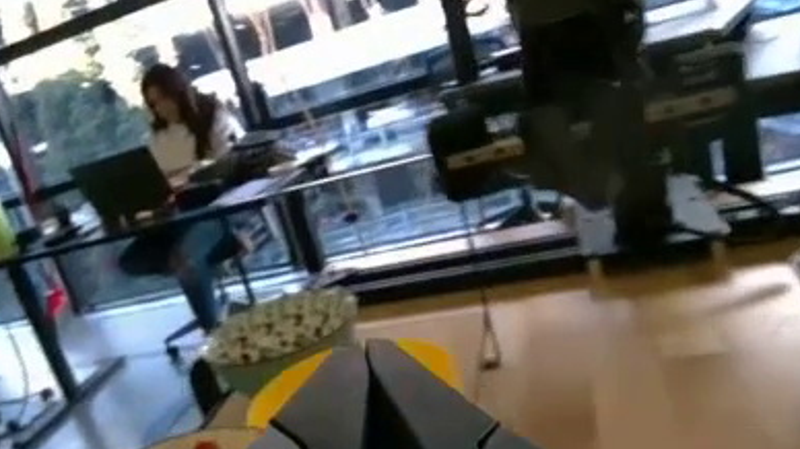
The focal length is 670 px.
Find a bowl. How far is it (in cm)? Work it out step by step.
Pixel: (250, 336)
Edges: (215, 370), (352, 297)
Size in pixels = √((352 − 215)² + (370 − 297)²) = 155 px
True size ≈ 11.6 cm
Depth = focal length × true size ÷ size in pixels = 670 × 11.6 ÷ 155 = 50.1 cm
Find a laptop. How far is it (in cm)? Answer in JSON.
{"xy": [122, 182], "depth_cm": 230.5}
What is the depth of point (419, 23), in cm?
298.8
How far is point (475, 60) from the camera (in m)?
1.228
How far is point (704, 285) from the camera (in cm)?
56.7
